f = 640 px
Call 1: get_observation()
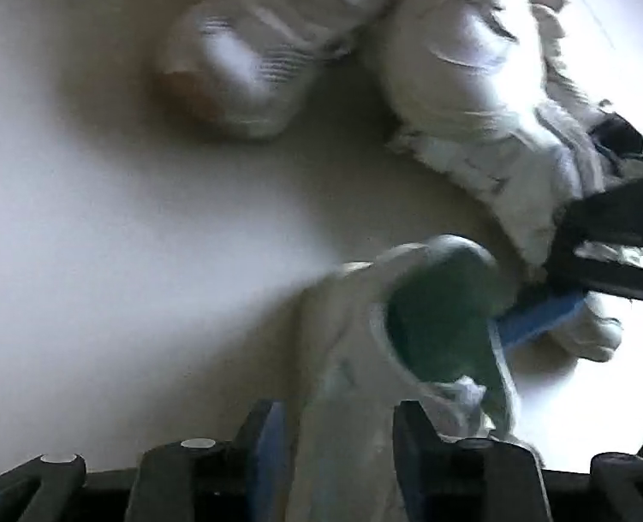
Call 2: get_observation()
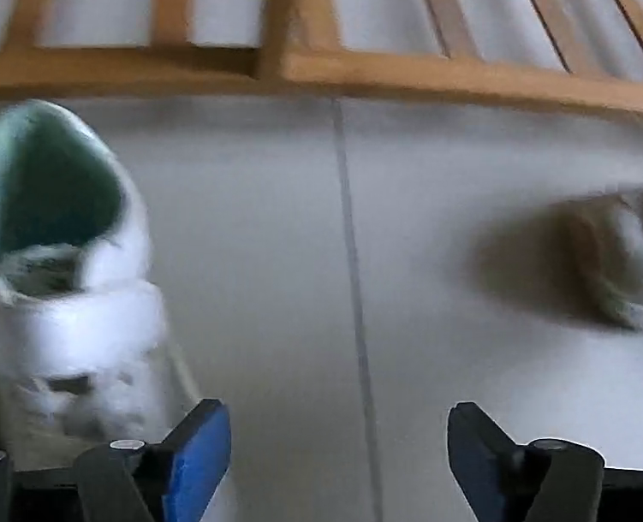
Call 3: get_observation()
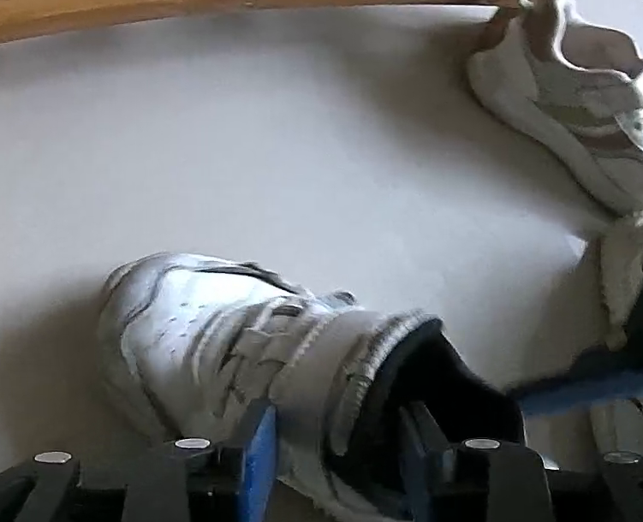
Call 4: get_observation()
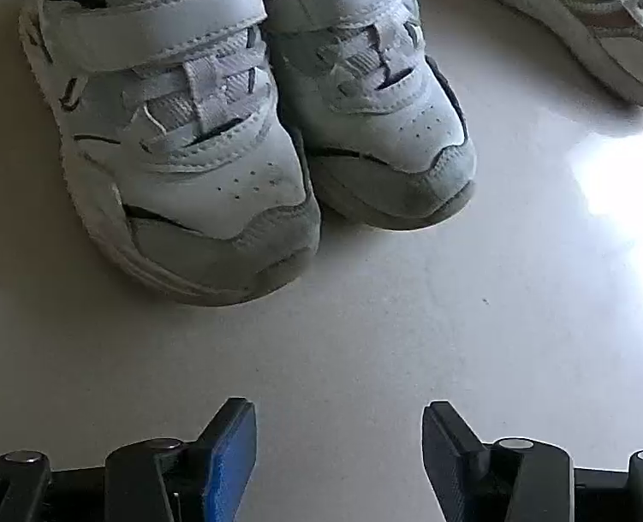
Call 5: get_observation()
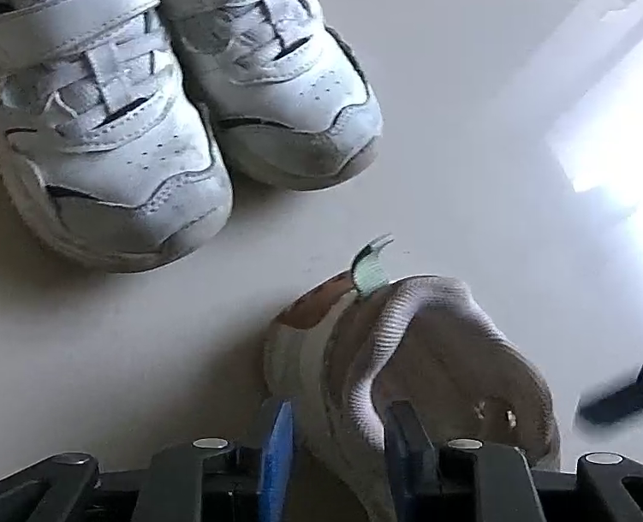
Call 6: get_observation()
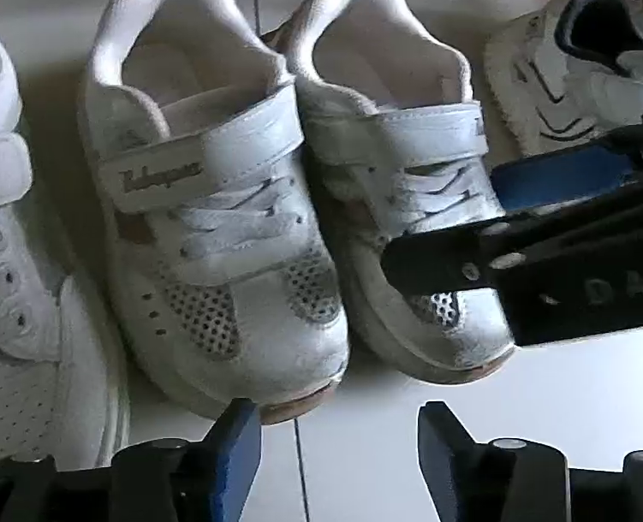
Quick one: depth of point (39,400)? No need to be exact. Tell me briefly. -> Close to 7 in.
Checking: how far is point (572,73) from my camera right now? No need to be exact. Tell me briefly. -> Point (572,73) sits about 10 in away.
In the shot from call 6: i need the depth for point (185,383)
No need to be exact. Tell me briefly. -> Its depth is about 8 in.
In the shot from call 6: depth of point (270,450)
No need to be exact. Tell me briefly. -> It's 9 in away.
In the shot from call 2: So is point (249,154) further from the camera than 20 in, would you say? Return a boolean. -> False
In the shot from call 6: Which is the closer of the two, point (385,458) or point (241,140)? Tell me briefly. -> Point (241,140) is the nearer one.
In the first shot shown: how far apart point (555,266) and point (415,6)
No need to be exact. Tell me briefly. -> Roughly 6 in in a straight line.
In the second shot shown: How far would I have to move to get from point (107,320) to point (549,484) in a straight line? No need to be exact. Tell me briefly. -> They're about 5 in apart.
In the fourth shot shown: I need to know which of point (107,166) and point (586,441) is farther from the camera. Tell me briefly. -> Point (586,441) lies farther out.
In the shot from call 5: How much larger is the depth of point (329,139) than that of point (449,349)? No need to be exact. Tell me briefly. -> Estimated 2 in.
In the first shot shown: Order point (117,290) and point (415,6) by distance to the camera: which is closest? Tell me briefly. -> It's point (117,290).
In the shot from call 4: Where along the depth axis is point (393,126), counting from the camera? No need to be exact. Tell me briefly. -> 8 in from the camera.
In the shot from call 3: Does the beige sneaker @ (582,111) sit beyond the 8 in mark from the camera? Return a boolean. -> True
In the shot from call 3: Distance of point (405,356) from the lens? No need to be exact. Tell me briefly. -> Estimated at 6 in.
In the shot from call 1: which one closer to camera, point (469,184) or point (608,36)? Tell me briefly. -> I'd say point (469,184).
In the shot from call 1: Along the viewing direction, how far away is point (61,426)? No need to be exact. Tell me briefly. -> It's about 8 in away.
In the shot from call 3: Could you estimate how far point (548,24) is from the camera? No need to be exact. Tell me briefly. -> Depth: 12 in.
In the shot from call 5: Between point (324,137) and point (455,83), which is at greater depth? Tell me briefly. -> It would be point (455,83).
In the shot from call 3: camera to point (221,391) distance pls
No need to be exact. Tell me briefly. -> It's roughly 7 in from the lens.
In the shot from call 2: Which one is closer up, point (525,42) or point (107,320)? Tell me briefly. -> Looks like point (107,320).
